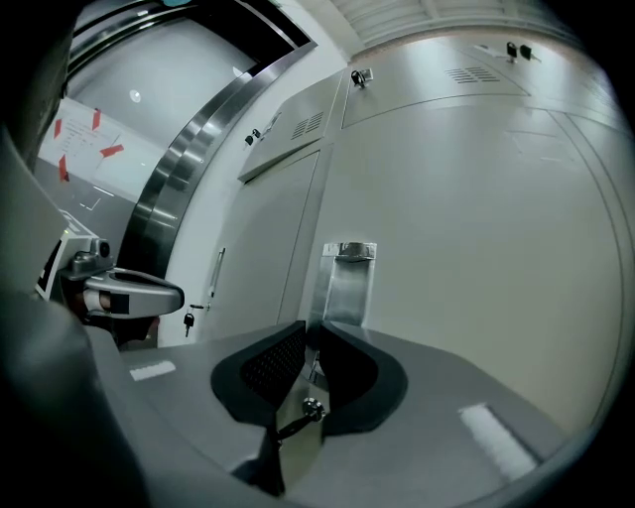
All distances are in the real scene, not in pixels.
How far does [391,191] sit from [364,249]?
56 millimetres

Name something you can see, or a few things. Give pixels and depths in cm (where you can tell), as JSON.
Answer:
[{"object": "key", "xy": [313, 407]}, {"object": "steel column", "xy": [190, 170], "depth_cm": 29.0}, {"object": "handle", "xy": [350, 278], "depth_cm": 11.4}]

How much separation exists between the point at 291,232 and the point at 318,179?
0.240ft

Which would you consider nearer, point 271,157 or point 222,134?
point 271,157

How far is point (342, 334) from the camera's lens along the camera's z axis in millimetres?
80

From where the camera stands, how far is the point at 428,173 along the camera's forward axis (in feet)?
0.34

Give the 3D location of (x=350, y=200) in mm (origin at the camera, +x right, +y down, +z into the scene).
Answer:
(32, -44, 132)

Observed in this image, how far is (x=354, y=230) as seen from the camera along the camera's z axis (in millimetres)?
123

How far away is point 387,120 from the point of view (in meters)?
0.14

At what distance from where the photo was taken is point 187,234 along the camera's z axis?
0.30 metres

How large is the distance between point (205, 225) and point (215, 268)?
130 mm

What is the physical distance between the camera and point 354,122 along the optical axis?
16.6 centimetres

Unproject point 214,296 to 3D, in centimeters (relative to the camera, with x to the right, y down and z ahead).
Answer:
(-20.2, 9.5, 25.7)

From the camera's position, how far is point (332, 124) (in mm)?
197

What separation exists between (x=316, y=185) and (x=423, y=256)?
139mm

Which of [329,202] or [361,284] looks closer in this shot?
[361,284]

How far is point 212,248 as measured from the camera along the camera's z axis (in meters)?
0.34

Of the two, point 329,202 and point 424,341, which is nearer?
point 424,341
